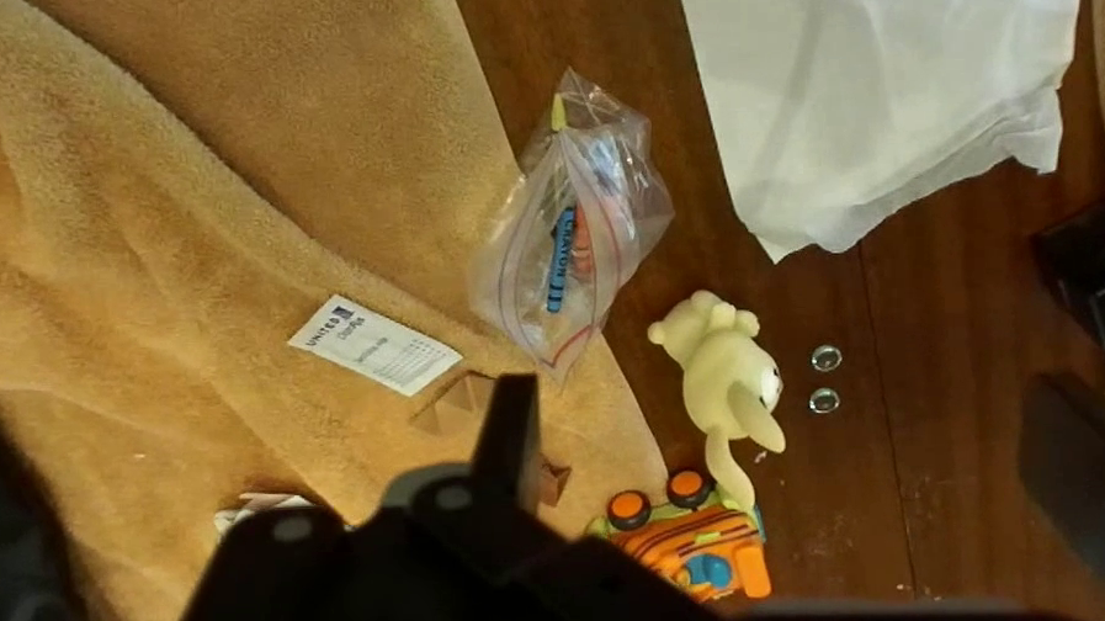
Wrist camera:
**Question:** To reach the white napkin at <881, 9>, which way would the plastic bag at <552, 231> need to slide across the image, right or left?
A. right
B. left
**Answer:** A

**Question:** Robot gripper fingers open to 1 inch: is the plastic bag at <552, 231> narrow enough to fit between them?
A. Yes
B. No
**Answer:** B

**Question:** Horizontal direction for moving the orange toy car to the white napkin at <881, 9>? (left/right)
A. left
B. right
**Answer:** B

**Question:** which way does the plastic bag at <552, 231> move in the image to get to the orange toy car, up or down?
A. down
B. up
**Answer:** A

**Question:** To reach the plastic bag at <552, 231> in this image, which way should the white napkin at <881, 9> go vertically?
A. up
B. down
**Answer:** B

